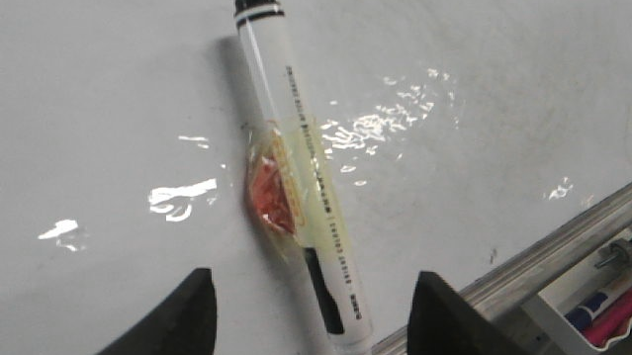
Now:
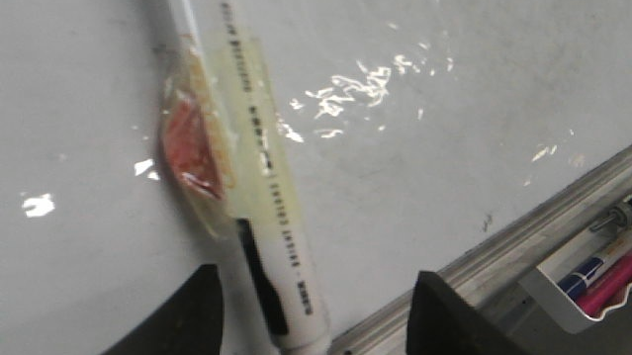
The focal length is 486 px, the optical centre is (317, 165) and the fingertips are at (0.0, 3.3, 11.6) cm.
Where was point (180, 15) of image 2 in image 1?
[266, 107]
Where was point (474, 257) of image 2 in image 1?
[483, 284]
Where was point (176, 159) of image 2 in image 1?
[259, 205]
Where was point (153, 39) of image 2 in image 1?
[240, 119]
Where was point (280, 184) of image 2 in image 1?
[336, 223]
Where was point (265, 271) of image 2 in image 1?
[326, 286]
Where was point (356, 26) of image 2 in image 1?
[381, 100]
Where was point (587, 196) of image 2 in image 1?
[579, 234]
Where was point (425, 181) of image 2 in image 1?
[440, 221]
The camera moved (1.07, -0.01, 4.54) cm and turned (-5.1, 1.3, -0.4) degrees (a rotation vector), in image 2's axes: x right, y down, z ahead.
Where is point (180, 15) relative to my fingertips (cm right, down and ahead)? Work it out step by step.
Same point in image 1: (266, 107)
Lens distortion: small
With the camera's turn undone = (266, 107) rotated by (5.1, -1.3, 0.4) degrees = (255, 62)
Shift in x = 255 - 180 = 75 px
Pixels from centre = 255 - 317 = -62 px
Depth = (focal length × move right - pixels from centre × move ahead) / shift = (486 × 1.07 - (-62) × 4.54) / 75 = (520.02 - (-281.48)) / 75 = 801.5 / 75 = 10.7 cm
Right of the camera = (x - centre x) × depth / focal length = (180 - 317) × 10.7 / 486 = -3.0 cm
Down from the camera = (y - centre y) × depth / focal length = (15 - 165) × 10.7 / 486 = -3.3 cm
Offset = (right, down, depth) - fingertips = (-3.0, -3.3, 10.7) - (0.0, 3.3, 11.6) = (-3.0, -6.6, -0.9) cm
Between the fingers? no
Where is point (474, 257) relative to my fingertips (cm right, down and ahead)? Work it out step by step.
Same point in image 1: (483, 284)
Lens distortion: small
With the camera's turn undone = (483, 284) rotated by (5.1, -1.3, 0.4) degrees = (467, 239)
Shift in y = 239 - 257 = -18 px
Pixels from centre = 239 - 165 = 74 px
Depth = (focal length × move down - pixels from centre × move ahead) / shift = (486 × (-0.01) - 74 × 4.54) / (-18) = (-4.86 - 335.96) / (-18) = -340.82 / (-18) = 18.9 cm
Right of the camera = (x - centre x) × depth / focal length = (474 - 317) × 18.9 / 486 = 6.1 cm
Down from the camera = (y - centre y) × depth / focal length = (257 - 165) × 18.9 / 486 = 3.6 cm
Offset = (right, down, depth) - fingertips = (6.1, 3.6, 18.9) - (0.0, 3.3, 11.6) = (6.1, 0.3, 7.3) cm
Between the fingers? no
